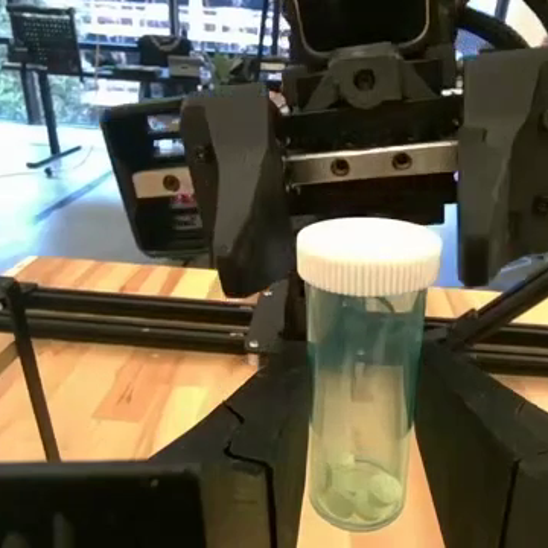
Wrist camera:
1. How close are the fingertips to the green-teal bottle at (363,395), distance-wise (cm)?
1.8 cm
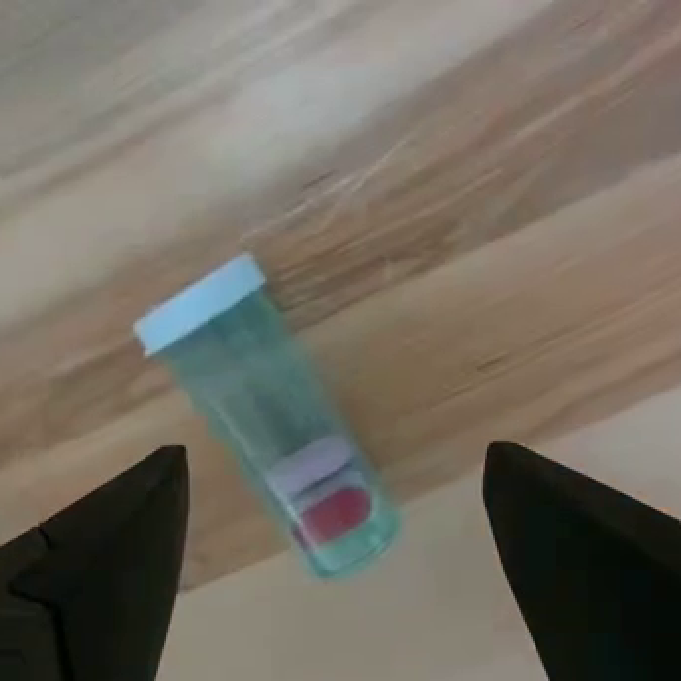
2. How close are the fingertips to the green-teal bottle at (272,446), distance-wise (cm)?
2.4 cm
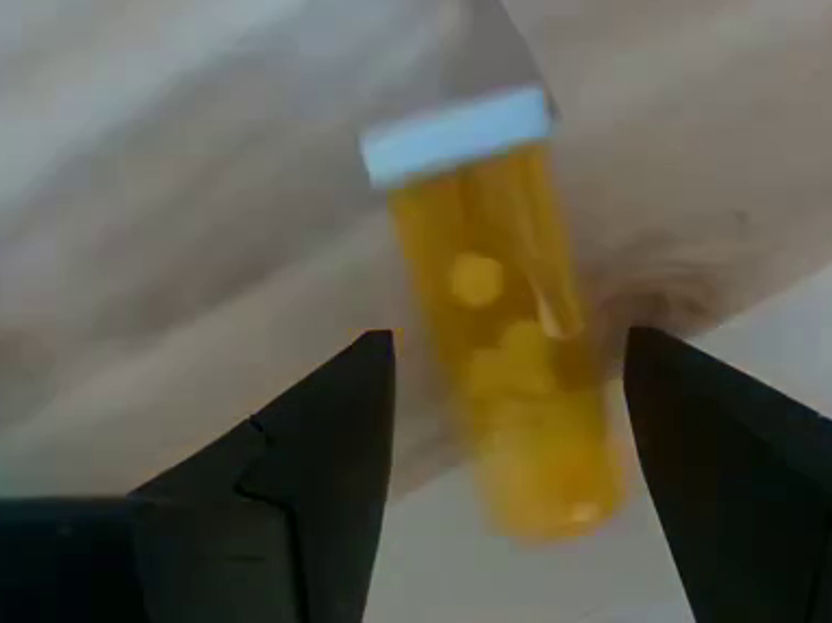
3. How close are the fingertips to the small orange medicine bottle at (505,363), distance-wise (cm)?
0.4 cm
